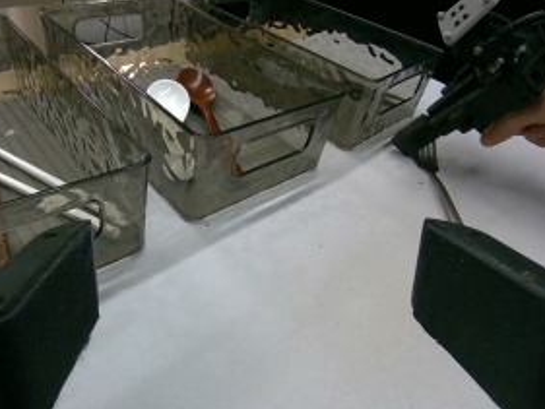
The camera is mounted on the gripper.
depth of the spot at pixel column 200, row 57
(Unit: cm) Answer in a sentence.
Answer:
The camera sees the spot at pixel column 200, row 57 at a depth of 48.4 cm.
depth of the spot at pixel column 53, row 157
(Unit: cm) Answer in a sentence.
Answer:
The camera sees the spot at pixel column 53, row 157 at a depth of 32.8 cm.
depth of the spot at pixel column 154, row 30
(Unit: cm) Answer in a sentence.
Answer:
The camera sees the spot at pixel column 154, row 30 at a depth of 48.1 cm.
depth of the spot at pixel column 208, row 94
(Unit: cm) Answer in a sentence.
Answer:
The camera sees the spot at pixel column 208, row 94 at a depth of 42.6 cm.
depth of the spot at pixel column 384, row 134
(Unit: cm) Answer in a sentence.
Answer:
The camera sees the spot at pixel column 384, row 134 at a depth of 47.8 cm.
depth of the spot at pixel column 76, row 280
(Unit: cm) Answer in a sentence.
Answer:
The camera sees the spot at pixel column 76, row 280 at a depth of 8.3 cm.
